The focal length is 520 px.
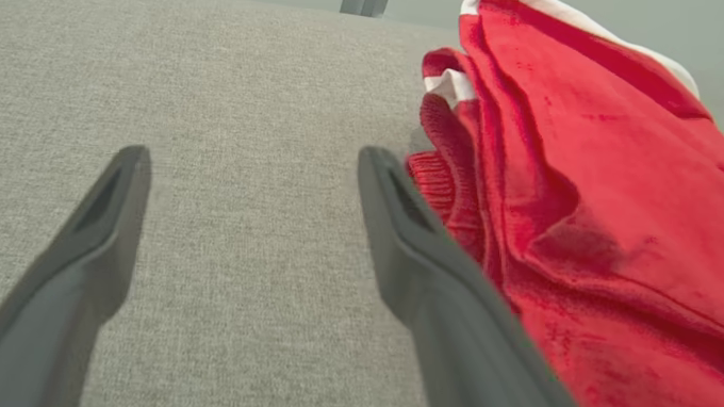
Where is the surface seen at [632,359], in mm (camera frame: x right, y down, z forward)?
(75, 43, 173)

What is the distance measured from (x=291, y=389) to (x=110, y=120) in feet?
0.481

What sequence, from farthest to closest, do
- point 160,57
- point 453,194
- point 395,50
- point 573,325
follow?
point 395,50 > point 160,57 > point 453,194 > point 573,325

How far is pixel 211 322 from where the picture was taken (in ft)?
0.586

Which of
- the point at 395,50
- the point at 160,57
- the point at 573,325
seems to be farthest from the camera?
the point at 395,50

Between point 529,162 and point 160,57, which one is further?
point 160,57

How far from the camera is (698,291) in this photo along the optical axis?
172 millimetres

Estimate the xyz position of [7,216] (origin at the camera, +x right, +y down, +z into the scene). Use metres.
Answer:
(-0.132, 0.007, 0.176)

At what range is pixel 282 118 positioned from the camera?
10.62 inches

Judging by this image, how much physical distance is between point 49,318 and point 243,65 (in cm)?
25.4

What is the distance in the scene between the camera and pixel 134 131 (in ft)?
0.750

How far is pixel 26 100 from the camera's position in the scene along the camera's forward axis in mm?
221

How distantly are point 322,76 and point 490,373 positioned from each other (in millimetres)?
260

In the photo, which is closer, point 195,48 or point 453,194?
point 453,194

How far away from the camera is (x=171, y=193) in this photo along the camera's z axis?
0.689 feet

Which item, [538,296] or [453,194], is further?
[453,194]

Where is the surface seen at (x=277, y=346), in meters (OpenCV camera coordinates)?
(-0.029, 0.048, 0.182)

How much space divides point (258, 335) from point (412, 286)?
0.107 m

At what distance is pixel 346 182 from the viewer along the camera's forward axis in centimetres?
24.9

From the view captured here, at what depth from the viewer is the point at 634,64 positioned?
235 mm

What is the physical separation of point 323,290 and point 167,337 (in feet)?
0.198

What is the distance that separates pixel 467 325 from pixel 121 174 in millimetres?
63

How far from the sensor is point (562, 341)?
0.173 meters
